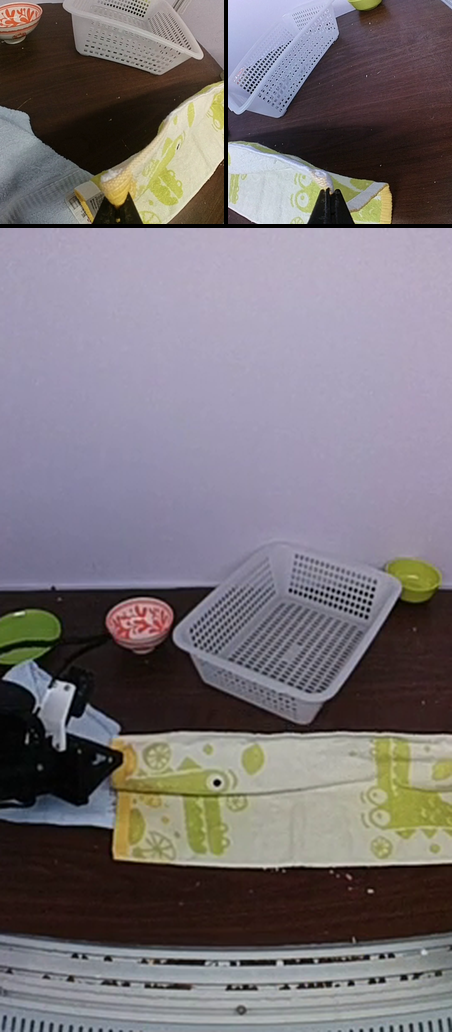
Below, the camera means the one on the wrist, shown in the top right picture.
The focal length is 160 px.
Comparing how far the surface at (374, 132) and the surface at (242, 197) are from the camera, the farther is the surface at (242, 197).
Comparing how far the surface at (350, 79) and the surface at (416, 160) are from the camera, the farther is the surface at (350, 79).
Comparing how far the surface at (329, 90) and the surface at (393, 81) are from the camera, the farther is the surface at (329, 90).
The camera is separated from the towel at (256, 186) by 10.6 inches.
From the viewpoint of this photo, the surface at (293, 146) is 11.1 inches away.
